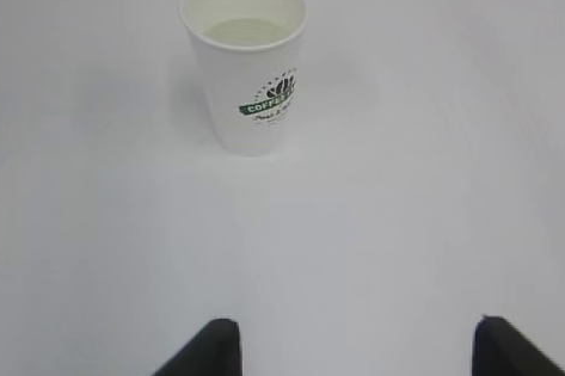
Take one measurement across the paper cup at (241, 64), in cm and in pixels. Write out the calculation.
True span ≈ 7.1 cm
Edge pixels: (201, 76), (299, 47)
Span in the image = √((299 - 201)² + (76 - 47)²) = 102 px
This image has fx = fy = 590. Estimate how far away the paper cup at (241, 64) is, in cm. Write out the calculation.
Distance from the camera = focal length × true span / span in the image = 590 × 7.1 / 102 = 41.1 cm
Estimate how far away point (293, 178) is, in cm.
45.7
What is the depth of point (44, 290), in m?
0.382
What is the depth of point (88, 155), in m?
0.455
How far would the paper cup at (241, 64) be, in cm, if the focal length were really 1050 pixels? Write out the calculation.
Distance from the camera = focal length × true span / span in the image = 1050 × 7.1 / 102 = 73.1 cm
